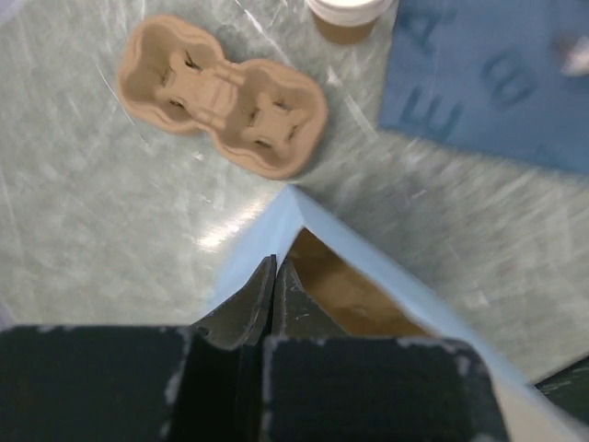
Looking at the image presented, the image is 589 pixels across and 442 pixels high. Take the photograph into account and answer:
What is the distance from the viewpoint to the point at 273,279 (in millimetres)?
118

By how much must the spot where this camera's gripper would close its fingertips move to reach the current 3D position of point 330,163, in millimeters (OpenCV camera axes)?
(49, -86, 260)

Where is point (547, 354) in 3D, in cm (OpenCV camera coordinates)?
(28.9, 14.9, 40.5)

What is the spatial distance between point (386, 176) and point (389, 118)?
63 mm

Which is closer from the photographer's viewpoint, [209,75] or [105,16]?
[209,75]

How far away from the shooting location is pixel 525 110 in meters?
0.38

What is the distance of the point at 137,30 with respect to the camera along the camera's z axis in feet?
1.17

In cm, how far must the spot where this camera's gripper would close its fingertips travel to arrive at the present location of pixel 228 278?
29.2

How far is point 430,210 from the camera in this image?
1.324ft

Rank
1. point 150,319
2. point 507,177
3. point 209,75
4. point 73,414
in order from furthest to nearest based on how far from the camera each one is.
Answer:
point 150,319 → point 507,177 → point 209,75 → point 73,414

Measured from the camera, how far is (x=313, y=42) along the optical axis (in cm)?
40.0

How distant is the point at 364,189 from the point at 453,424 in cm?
39.0

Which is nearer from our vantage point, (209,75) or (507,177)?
(209,75)

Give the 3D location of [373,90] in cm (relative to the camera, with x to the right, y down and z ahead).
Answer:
(8.9, -14.7, 39.9)

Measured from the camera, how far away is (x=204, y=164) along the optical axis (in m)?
0.42

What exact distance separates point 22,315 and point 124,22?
389 millimetres

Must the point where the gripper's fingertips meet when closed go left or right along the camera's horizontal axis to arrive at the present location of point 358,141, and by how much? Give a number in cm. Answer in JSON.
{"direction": "right", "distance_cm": 7.9}

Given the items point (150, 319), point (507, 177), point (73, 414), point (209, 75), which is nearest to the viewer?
point (73, 414)

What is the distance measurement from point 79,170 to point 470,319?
49.8 centimetres

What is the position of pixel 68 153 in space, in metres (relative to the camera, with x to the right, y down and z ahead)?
(-0.276, -0.086, 0.438)

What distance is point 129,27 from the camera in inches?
16.45

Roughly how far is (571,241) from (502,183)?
9.9 centimetres

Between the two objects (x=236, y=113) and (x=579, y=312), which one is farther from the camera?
(x=579, y=312)

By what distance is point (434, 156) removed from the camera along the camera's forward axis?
1.306ft

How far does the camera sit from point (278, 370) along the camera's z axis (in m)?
0.03

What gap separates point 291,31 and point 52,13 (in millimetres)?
287

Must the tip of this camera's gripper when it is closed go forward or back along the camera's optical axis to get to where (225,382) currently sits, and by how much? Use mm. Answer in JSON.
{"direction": "back", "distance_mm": 99}
